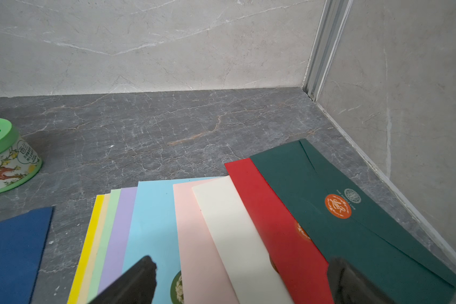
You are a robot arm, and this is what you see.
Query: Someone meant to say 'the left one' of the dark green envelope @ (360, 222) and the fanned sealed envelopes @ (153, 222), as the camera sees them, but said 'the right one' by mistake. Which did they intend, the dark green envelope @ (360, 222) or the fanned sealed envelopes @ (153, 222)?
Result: the fanned sealed envelopes
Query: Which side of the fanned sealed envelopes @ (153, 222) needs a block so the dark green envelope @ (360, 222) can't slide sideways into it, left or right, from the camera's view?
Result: right
